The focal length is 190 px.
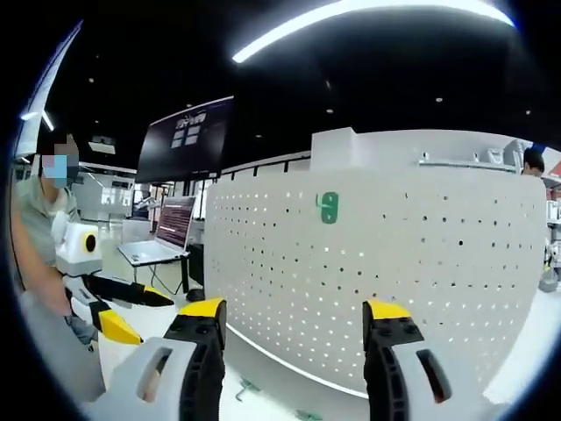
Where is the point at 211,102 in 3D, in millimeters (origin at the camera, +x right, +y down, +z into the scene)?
(-337, -483, 631)

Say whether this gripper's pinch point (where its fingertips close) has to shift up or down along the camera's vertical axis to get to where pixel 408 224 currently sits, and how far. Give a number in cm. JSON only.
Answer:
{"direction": "up", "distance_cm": 4.5}

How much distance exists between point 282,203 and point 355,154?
2.717m

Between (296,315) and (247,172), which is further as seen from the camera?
(247,172)

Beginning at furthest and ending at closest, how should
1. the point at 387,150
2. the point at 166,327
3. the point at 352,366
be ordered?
the point at 387,150, the point at 166,327, the point at 352,366

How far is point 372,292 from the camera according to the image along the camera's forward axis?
0.209 meters

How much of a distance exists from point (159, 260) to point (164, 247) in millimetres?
191

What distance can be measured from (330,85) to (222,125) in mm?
2167

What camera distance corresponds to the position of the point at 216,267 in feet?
1.427

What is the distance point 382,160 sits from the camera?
96.16 inches

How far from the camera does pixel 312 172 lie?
0.276m

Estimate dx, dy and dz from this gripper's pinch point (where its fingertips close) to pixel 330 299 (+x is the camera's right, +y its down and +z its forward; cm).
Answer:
(4.7, 6.6, 11.7)

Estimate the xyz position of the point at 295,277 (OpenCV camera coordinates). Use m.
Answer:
(0.008, 0.099, 0.285)

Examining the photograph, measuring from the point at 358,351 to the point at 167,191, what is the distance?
4.308m

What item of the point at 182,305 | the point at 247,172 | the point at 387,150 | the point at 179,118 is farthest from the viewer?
the point at 247,172

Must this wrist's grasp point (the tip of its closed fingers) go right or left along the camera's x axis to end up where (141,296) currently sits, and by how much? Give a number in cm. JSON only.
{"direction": "left", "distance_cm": 21.4}

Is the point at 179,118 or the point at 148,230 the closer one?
the point at 179,118

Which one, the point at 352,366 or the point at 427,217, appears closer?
the point at 427,217

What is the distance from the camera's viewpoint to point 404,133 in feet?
7.286

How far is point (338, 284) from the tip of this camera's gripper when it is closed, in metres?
0.132

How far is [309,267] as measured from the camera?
10.65 inches

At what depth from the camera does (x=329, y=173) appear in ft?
0.850

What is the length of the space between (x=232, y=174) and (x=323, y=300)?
205.79 inches

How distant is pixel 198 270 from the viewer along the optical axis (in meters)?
2.315

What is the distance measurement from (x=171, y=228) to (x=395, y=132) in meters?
3.002

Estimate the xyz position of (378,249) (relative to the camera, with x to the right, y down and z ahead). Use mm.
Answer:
(109, 43, 211)

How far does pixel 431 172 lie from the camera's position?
6.78 inches
